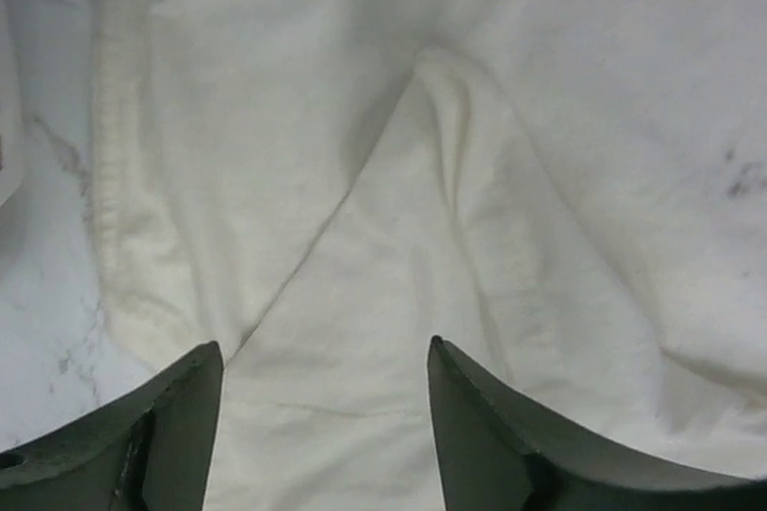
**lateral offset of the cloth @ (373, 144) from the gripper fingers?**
1.8 cm right.

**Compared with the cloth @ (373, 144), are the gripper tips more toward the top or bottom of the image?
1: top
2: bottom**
2

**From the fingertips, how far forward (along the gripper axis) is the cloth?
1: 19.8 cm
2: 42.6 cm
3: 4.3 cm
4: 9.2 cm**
4

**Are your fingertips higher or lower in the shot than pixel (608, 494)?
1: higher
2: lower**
1

